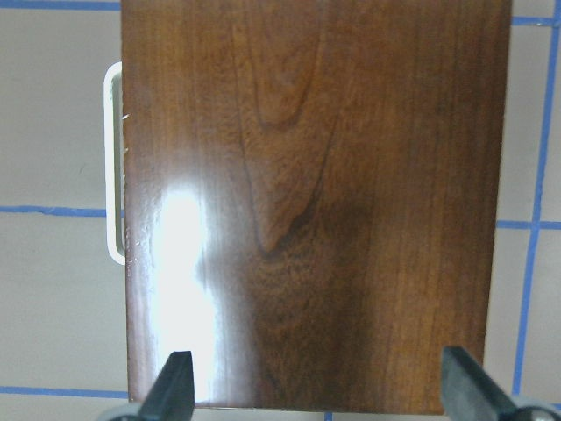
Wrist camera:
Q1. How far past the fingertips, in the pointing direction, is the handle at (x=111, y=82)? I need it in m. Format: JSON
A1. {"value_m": 0.179}

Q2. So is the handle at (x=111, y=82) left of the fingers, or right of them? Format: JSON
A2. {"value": "left"}

